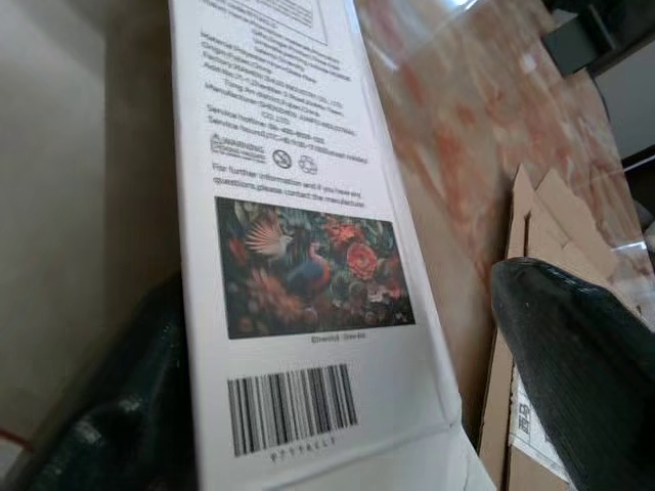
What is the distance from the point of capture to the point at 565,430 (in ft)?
0.236

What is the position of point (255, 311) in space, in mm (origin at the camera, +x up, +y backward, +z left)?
(-13, -76, 14)

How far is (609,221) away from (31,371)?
1.586 ft

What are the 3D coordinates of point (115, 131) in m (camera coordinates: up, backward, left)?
(0.028, -0.102, 0.054)

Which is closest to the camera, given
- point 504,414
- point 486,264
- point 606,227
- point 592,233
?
point 504,414

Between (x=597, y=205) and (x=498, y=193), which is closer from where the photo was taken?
(x=498, y=193)

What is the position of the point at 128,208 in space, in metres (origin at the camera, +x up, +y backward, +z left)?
(0.008, -0.096, 0.047)

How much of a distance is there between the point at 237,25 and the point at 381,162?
0.053 m

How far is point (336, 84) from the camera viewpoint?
125 millimetres

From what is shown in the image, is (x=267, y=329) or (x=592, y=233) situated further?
(x=592, y=233)

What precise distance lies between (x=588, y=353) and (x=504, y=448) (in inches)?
4.14

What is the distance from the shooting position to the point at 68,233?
86 mm

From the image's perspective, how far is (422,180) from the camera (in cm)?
19.8

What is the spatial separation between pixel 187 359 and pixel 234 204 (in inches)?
1.23

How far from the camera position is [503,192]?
256 millimetres

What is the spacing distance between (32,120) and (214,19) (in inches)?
1.90

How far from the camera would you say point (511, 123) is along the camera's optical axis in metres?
0.324

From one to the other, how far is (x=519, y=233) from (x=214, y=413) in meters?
0.209

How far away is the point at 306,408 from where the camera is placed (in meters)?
0.075

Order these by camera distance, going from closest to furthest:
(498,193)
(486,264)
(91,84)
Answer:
(91,84) < (486,264) < (498,193)

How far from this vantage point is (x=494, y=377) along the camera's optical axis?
16.4 cm

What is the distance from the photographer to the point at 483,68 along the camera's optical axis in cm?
33.2

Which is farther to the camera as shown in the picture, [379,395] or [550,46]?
[550,46]
